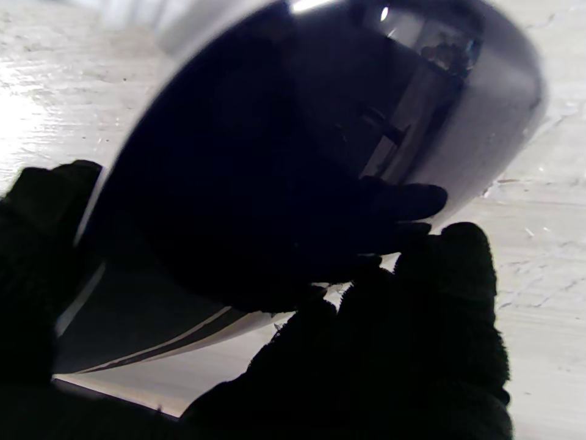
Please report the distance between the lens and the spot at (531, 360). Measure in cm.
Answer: 22.4 cm
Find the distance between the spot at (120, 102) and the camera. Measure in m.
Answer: 0.143 m
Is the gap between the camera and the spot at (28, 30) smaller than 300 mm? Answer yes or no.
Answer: yes
